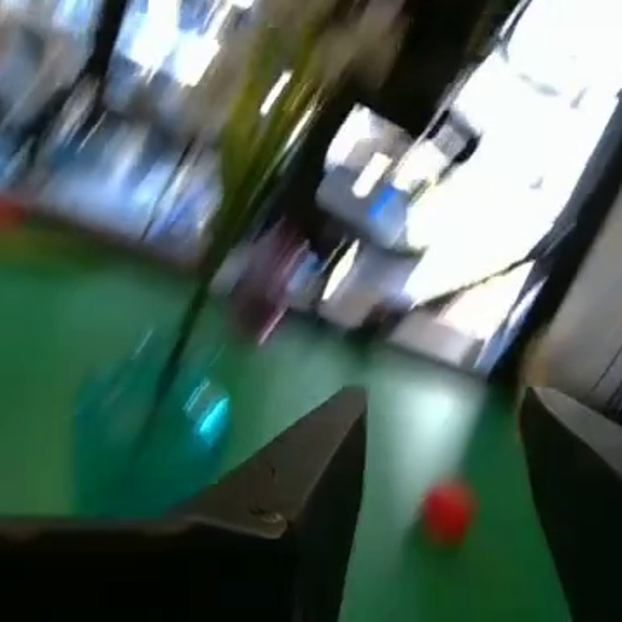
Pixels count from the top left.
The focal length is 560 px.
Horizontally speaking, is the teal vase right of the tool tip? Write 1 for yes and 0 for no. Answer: 0
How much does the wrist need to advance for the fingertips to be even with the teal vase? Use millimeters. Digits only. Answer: 171
